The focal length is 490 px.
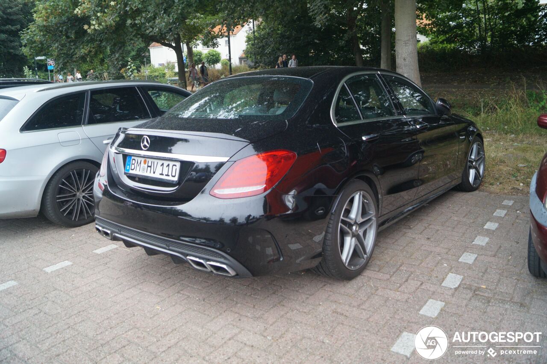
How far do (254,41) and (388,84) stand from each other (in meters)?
24.3

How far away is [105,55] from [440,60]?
1717cm

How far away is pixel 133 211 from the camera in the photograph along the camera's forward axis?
3.33m

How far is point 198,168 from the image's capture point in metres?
3.07

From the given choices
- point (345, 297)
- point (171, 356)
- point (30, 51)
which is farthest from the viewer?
point (30, 51)

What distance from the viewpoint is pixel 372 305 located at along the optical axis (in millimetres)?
3355

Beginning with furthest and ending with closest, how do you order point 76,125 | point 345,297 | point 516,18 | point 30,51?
1. point 516,18
2. point 30,51
3. point 76,125
4. point 345,297

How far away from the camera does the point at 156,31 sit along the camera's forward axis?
12680 mm

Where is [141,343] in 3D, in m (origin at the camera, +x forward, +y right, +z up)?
(3.00, -0.81, -0.99)

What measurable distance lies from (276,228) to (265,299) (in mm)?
750

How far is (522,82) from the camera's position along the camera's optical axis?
17984mm

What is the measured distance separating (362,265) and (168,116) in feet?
6.40

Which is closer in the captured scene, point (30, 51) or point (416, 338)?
point (416, 338)

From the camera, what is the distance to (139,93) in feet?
20.4

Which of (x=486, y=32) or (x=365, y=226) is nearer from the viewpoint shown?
(x=365, y=226)

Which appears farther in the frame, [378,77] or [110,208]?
[378,77]

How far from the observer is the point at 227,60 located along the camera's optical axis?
56.8 meters

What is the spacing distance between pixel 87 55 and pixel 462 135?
13899mm

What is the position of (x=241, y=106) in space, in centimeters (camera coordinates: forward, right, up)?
(377, -25, 59)

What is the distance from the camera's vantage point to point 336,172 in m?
3.40

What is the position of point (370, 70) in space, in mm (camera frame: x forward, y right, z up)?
(4445, 886, 1014)

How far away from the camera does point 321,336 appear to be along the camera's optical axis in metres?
2.99

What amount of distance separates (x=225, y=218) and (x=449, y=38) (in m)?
26.3
